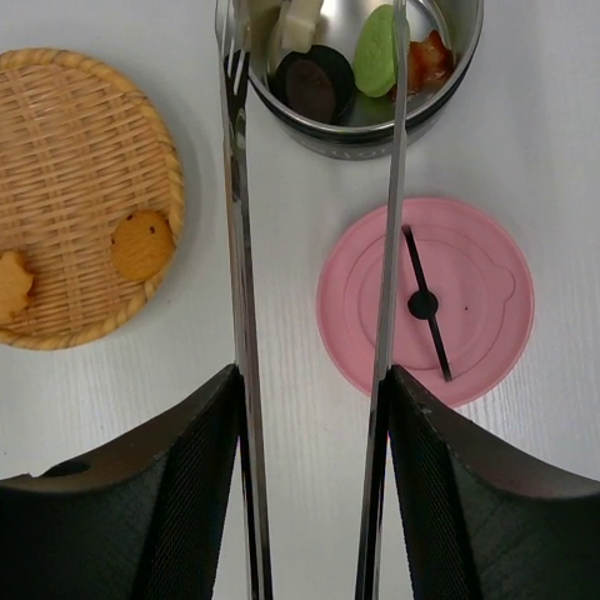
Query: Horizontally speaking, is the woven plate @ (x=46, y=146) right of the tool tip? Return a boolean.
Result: false
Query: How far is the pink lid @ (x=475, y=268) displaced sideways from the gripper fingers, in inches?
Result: 3.5 in to the right
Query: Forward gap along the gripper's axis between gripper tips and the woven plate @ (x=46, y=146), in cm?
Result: 18.6 cm
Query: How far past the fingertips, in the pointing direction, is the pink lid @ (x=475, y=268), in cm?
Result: 11.2 cm
